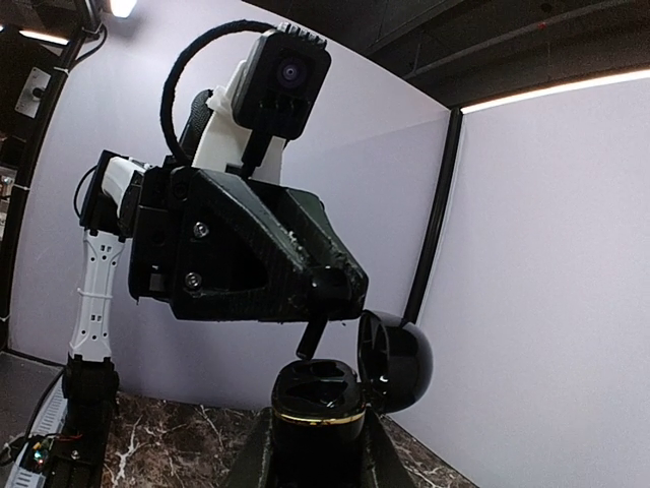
farther of the point at (454, 143) and the point at (523, 192): The point at (454, 143).
extra camera distance the point at (47, 311) compared to the point at (402, 467): 52.3 cm.
the point at (140, 135) depth from viewpoint: 63.6 cm.
the point at (321, 243) depth value: 12.8 cm.
depth at the point at (603, 239): 51.6 cm.
